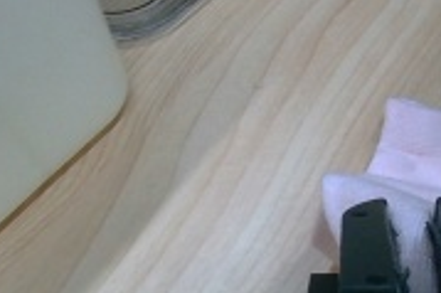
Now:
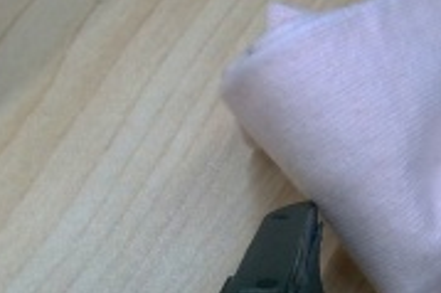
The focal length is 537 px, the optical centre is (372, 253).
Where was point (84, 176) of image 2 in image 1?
[256, 202]
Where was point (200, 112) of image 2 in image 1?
[325, 160]
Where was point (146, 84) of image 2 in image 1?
[290, 143]
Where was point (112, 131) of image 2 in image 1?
[270, 174]
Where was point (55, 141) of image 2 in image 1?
[236, 180]
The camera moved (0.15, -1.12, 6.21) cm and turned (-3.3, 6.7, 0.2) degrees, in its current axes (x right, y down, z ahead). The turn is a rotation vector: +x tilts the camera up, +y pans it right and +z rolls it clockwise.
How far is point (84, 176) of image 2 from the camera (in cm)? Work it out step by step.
Same point in image 1: (256, 202)
Lens distortion: small
Without the rotation = (256, 202) rotated by (3.3, -6.7, -0.2) degrees = (187, 169)
Parallax in x = 187 - 84 = 103 px
Pixels from centre = 187 - 372 = -185 px
Depth = (focal length * move right - pixels from centre * move ahead) / parallax = (537 * 0.15 - (-185) * 6.21) / 103 = (80.55 - (-1148.85)) / 103 = 1229.4 / 103 = 11.9 cm
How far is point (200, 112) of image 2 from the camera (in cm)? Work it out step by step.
Same point in image 1: (325, 160)
Lens distortion: small
Without the rotation = (325, 160) rotated by (3.3, -6.7, -0.2) degrees = (259, 126)
Parallax in x = 259 - 200 = 59 px
Pixels from centre = 259 - 372 = -113 px
Depth = (focal length * move right - pixels from centre * move ahead) / parallax = (537 * 0.15 - (-113) * 6.21) / 59 = (80.55 - (-701.73)) / 59 = 782.28 / 59 = 13.3 cm
